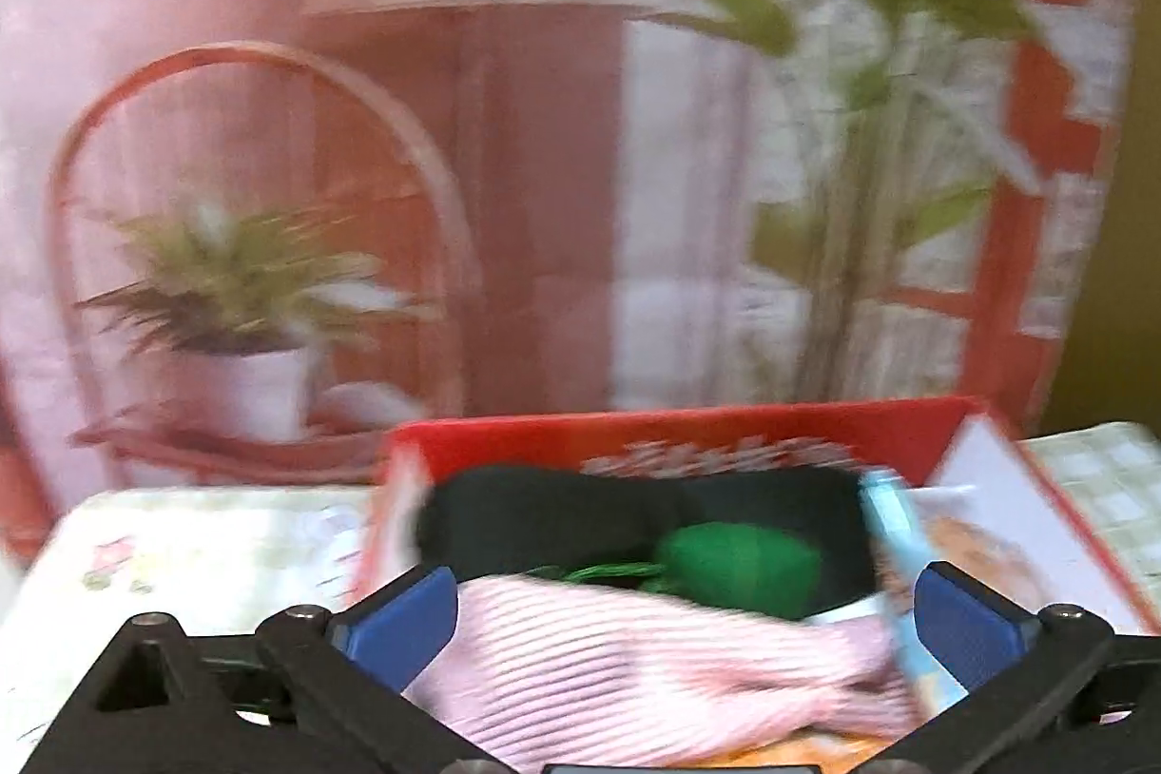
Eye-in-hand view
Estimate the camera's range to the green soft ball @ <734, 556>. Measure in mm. I'd estimate 230 mm.
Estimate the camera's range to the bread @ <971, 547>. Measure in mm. I'd estimate 304 mm.
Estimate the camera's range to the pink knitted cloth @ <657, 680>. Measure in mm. I'd estimate 203 mm.
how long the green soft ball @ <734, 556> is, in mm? Maybe 60 mm.
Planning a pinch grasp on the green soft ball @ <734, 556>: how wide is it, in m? 0.029 m
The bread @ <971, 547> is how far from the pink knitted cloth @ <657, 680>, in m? ~0.174 m
